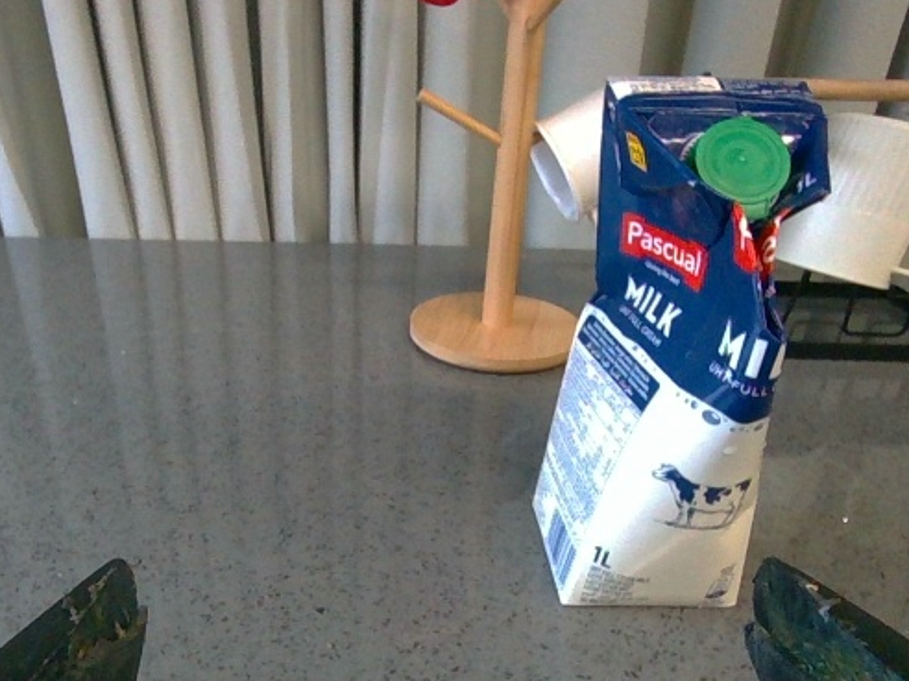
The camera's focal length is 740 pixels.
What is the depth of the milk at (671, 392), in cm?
27.6
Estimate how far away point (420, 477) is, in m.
0.393
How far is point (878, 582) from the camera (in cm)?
32.6
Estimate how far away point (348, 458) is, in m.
0.406
